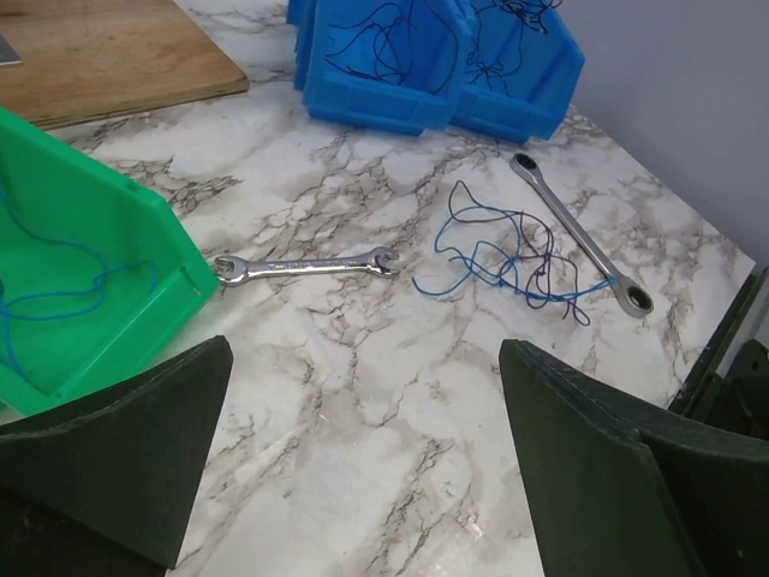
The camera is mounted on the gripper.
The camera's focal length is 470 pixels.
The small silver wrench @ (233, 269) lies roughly 219 mm from the fingertips.
